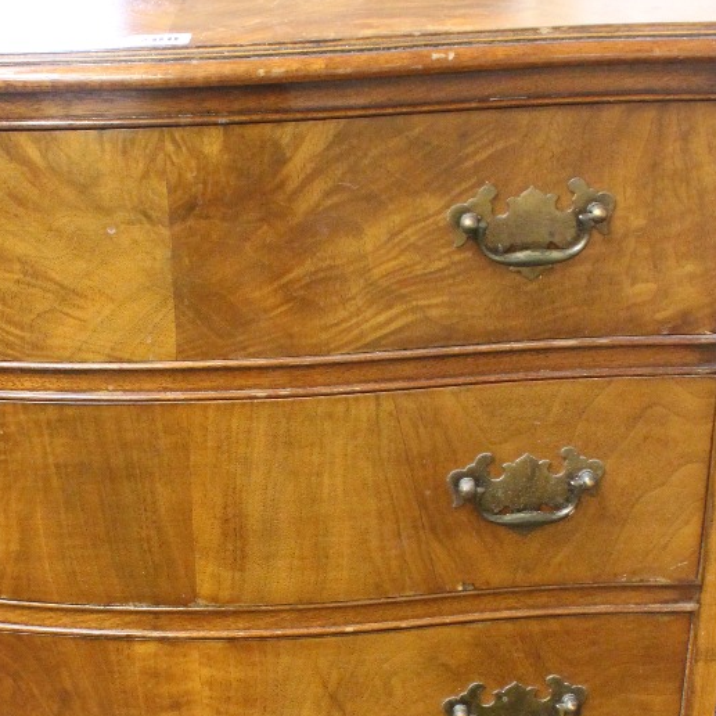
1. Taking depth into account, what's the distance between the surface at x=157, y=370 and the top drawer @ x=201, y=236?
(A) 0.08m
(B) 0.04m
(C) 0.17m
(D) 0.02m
(A)
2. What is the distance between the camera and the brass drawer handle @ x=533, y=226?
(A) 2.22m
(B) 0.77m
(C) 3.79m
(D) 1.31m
(D)
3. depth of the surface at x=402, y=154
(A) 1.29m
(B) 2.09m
(A)
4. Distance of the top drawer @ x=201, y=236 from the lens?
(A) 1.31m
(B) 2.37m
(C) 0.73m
(A)
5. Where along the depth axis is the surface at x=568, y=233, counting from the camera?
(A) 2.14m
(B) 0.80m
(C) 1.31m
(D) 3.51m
(C)
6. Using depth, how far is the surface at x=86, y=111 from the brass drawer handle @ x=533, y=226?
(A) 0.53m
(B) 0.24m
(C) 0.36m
(B)
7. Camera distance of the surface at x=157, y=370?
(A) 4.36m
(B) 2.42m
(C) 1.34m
(C)
